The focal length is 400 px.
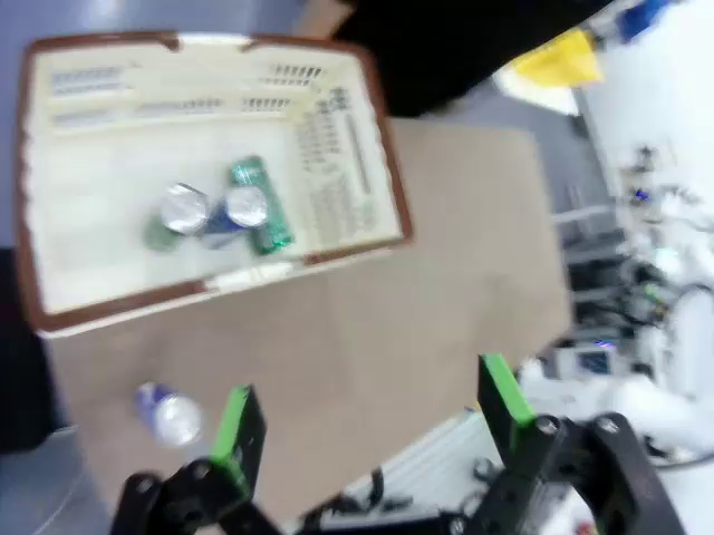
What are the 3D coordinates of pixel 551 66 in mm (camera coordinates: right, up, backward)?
(576, 616, -996)

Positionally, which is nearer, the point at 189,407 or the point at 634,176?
the point at 189,407

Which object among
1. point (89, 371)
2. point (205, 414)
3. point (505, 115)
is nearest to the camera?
point (89, 371)

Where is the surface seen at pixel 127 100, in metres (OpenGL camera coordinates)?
(-0.264, 0.199, -0.384)

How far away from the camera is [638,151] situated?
2035mm

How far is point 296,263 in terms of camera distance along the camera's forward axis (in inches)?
14.03

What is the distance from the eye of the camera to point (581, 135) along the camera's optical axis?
3495mm

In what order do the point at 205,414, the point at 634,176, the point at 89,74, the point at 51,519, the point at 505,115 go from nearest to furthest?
1. the point at 89,74
2. the point at 205,414
3. the point at 51,519
4. the point at 634,176
5. the point at 505,115

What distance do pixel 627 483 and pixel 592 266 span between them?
310.8 centimetres

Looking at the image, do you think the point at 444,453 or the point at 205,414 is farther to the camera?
the point at 444,453

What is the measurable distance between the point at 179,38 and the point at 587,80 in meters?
1.279

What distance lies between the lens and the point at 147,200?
461mm

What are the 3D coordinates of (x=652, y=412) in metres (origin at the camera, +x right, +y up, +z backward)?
(0.679, -0.321, -0.719)

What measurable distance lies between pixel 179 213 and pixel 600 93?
459.3 cm

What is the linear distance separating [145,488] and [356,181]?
441mm

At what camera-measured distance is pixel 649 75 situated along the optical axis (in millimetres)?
2971

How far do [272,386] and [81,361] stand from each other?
0.845 ft

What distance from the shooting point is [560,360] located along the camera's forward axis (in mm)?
2691

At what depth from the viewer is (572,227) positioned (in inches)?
117.57

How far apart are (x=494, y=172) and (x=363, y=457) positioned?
0.704m

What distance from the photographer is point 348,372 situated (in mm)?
612

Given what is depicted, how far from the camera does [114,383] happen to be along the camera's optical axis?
0.413 m

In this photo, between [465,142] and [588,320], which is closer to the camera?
[465,142]
